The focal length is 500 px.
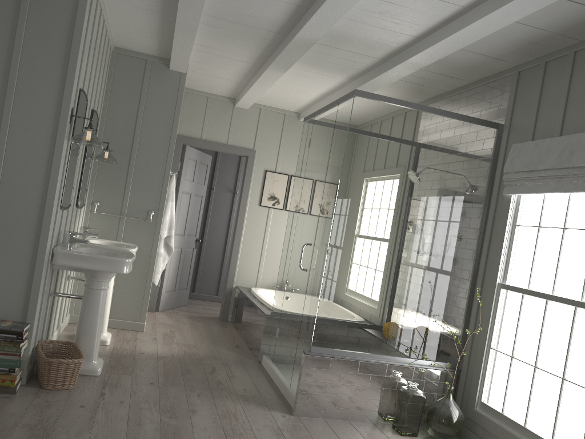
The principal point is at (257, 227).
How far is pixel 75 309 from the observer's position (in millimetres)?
5055

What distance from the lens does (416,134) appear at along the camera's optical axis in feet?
12.2

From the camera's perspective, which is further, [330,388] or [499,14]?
[330,388]

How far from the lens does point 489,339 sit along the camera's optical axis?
359 centimetres

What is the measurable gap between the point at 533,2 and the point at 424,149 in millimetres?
1263

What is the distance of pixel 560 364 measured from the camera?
118 inches

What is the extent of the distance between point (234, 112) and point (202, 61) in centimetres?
136

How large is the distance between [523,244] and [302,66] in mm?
2412

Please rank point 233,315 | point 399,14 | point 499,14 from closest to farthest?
point 499,14 → point 399,14 → point 233,315

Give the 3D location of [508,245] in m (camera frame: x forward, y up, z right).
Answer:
(3.59, -0.13, 1.79)

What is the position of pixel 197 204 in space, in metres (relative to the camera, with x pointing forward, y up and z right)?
(6.84, 0.31, -0.80)

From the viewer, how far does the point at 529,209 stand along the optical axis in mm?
3473

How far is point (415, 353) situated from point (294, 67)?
2728mm

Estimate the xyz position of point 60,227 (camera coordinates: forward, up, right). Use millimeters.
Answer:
(3697, -3, -1438)

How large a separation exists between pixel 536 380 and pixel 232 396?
204 centimetres

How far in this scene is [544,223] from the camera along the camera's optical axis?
3.33m

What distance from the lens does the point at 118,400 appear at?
10.9ft

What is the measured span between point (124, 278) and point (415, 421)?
3.05 meters

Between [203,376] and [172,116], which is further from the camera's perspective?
[172,116]

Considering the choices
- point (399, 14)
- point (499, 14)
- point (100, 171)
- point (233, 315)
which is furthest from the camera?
point (233, 315)

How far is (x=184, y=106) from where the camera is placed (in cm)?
618

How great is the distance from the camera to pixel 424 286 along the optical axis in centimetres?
378

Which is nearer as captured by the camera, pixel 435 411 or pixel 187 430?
pixel 187 430
